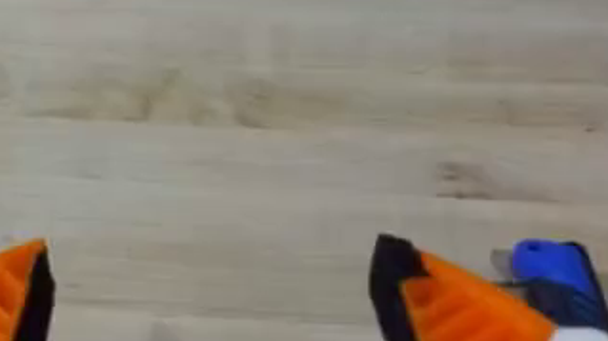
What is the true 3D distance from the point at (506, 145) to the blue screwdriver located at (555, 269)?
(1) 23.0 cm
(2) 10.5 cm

2

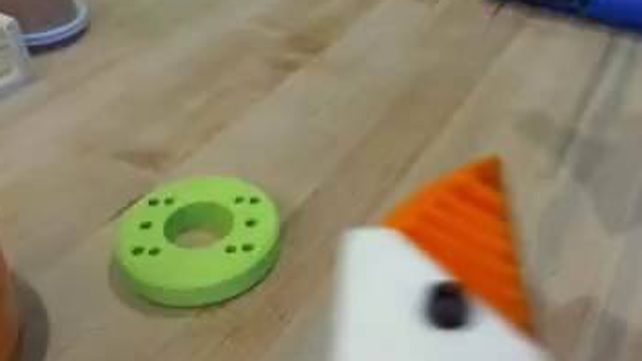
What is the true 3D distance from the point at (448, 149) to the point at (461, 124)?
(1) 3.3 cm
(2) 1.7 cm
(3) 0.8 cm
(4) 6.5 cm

1

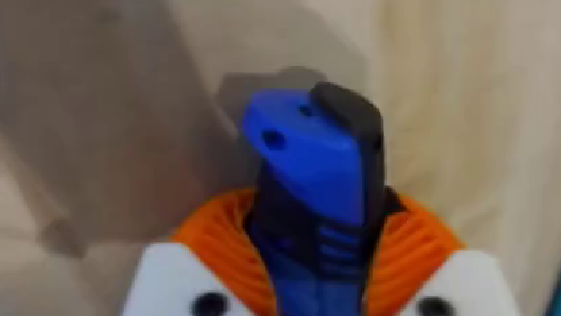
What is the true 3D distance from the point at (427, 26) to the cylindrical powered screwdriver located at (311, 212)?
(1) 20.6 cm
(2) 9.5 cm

2

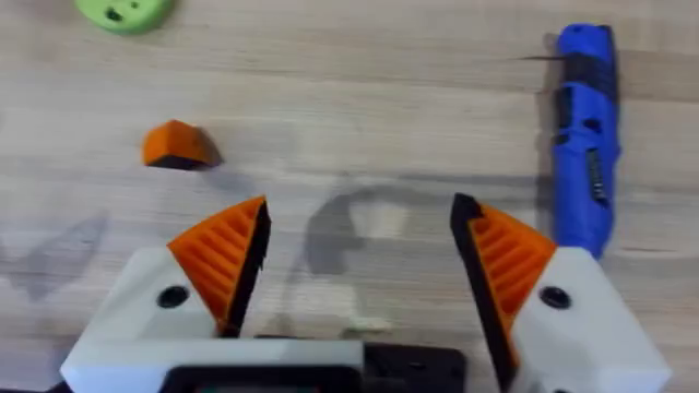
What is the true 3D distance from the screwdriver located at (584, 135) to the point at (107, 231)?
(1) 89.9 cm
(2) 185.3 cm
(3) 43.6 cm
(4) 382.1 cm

3

